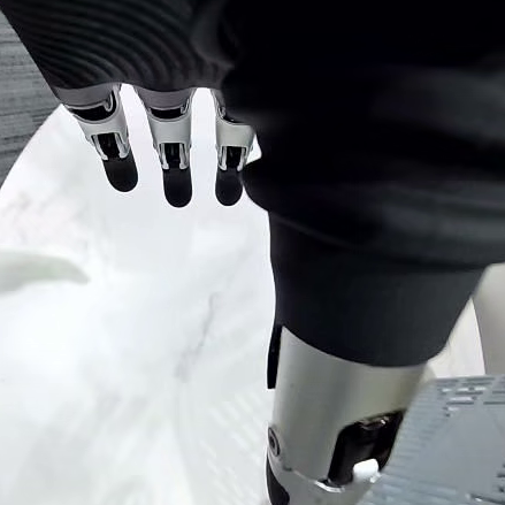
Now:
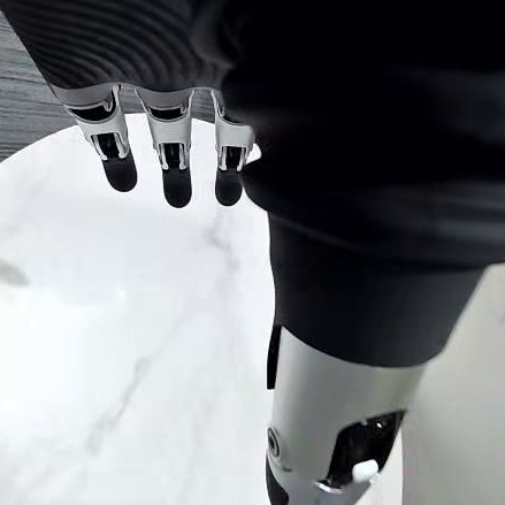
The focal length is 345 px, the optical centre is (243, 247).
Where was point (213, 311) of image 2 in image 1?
hidden
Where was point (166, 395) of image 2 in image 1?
[239, 326]
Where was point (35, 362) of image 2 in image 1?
[119, 302]
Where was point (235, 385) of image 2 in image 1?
hidden
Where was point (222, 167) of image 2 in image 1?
on the gripper
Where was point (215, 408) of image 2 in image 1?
hidden
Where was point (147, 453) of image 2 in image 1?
[230, 378]
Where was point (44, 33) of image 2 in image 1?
on the gripper
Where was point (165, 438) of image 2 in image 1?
[244, 365]
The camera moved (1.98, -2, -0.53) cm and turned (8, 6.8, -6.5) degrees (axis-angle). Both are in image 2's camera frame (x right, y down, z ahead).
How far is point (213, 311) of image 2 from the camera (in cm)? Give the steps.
Same point in image 1: hidden, so can't triangulate
Depth: about 41.9 cm
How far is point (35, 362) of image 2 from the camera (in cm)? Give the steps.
Same point in image 1: (119, 302)
Lens distortion: small
Corrected for the turn = (119, 302) rotated by (-8, -6.8, 6.5) degrees = (57, 339)
Disparity in y = 339 - 362 = -23 px
Pixels from centre = 339 - 247 = 92 px
Depth = (focal length * move down - pixels from centre * move ahead) / disparity = (345 * (-2) - 92 * (-0.53)) / (-23) = (-690 - (-48.76)) / (-23) = -641.24 / (-23) = 27.9 cm
